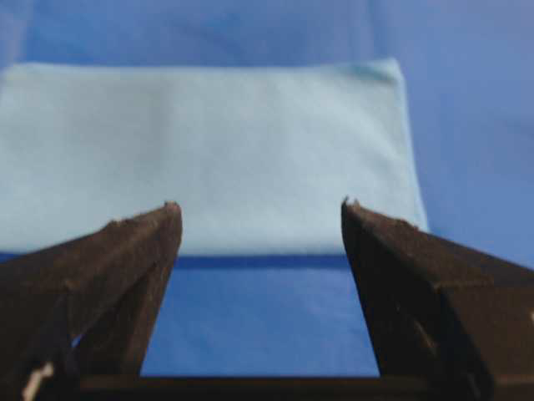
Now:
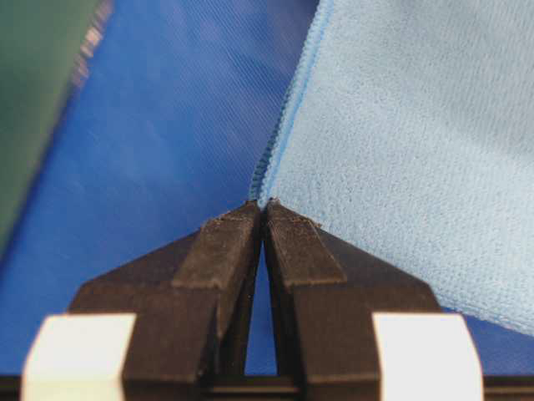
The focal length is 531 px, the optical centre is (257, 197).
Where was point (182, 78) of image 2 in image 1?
out of view
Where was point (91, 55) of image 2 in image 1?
out of view
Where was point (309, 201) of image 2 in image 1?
out of view
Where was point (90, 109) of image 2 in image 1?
out of view
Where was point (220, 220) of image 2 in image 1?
on the gripper
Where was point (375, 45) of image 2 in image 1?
out of view
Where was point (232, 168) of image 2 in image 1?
out of view
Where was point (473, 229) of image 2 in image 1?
[16, 207]
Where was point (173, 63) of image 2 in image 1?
out of view
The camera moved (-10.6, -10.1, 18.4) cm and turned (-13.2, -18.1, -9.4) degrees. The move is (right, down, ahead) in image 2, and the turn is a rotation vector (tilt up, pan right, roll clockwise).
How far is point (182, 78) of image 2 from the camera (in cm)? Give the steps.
In image 1: out of view, so can't triangulate
Depth by eye: about 20.8 cm
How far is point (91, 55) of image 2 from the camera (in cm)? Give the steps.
In image 1: out of view, so can't triangulate
Depth by eye: about 21.8 cm
